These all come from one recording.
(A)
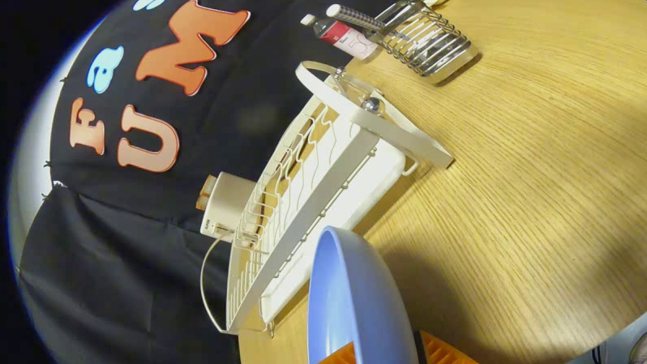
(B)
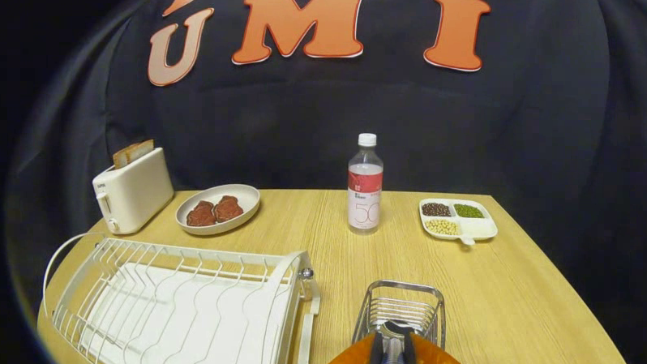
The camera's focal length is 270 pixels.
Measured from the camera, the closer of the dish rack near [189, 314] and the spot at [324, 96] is the dish rack near [189, 314].
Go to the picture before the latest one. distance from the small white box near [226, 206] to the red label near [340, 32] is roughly 492mm
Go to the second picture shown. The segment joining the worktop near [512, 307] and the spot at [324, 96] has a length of 638mm.
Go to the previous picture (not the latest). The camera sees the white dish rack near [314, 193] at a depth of 173mm.
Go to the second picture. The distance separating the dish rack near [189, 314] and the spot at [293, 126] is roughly 548mm.
